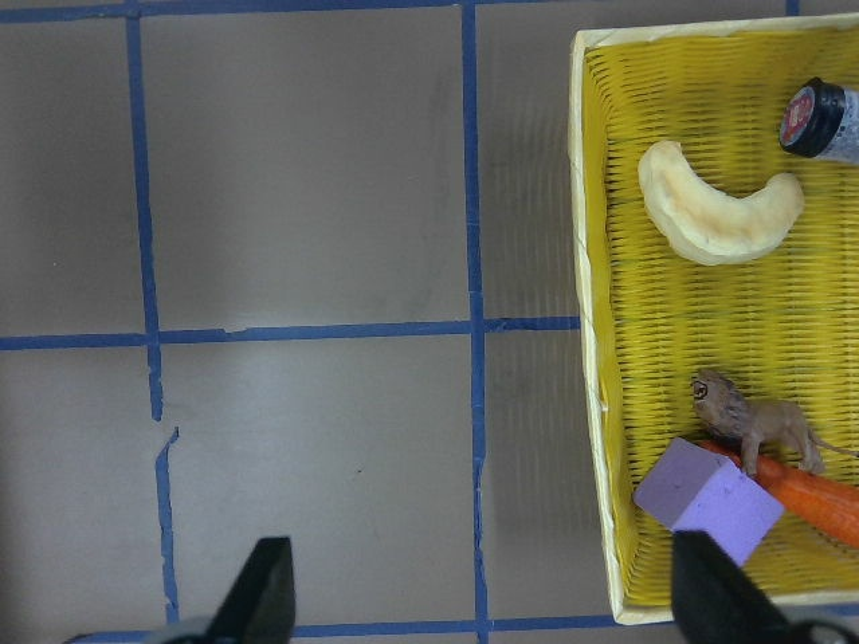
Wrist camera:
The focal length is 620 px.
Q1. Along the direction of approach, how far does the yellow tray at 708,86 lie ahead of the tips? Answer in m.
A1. about 0.298 m

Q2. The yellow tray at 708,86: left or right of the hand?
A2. right

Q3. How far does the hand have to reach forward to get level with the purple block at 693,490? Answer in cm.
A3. about 24.3 cm

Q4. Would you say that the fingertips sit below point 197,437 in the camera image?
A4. yes

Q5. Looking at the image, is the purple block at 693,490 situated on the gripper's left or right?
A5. right

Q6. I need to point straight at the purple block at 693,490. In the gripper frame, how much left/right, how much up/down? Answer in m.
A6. right: 0.157 m and down: 0.077 m

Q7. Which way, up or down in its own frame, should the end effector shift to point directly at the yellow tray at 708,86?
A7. up

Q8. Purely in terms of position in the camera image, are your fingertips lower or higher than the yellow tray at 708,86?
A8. lower

